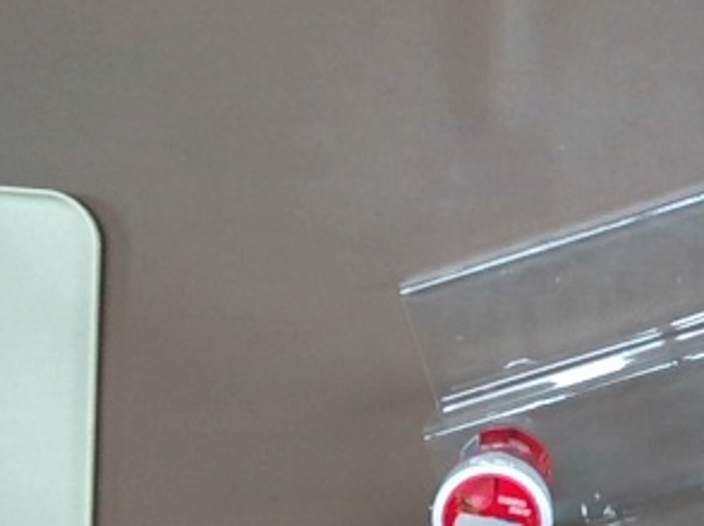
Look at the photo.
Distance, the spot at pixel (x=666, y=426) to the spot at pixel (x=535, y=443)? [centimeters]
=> From the spot at pixel (x=666, y=426) to the spot at pixel (x=535, y=443) it is 15 cm.
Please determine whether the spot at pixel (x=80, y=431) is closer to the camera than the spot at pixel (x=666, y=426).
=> nope
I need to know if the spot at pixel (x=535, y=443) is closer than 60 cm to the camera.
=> yep
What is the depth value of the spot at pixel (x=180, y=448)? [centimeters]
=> The spot at pixel (x=180, y=448) appears at a camera distance of 63 cm.
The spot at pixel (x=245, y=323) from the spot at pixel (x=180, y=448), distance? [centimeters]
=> The real-world distance between the spot at pixel (x=245, y=323) and the spot at pixel (x=180, y=448) is approximately 9 cm.
